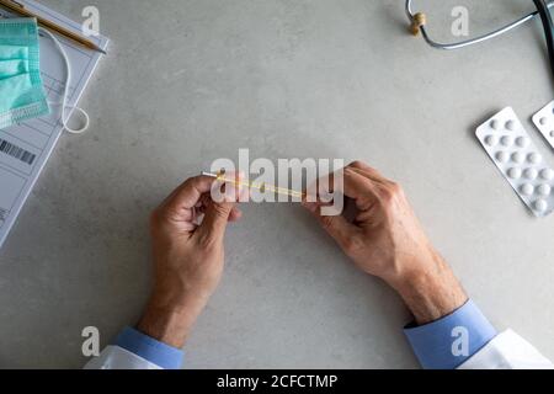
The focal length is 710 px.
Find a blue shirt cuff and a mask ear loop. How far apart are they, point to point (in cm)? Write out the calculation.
Blue shirt cuff: at (451, 337), depth: about 70.0 cm
Mask ear loop: at (67, 90), depth: about 74.2 cm
Offset across the image: about 46.2 cm
Depth offset = 74.2 - 70.0 = 4.2 cm
Distance = sqrt(offset across the image^2 + depth offset^2) = sqrt(46.2^2 + 4.2^2) = 46.4 cm
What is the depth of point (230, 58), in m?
0.753
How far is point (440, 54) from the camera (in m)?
0.760
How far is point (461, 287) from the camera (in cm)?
72.5
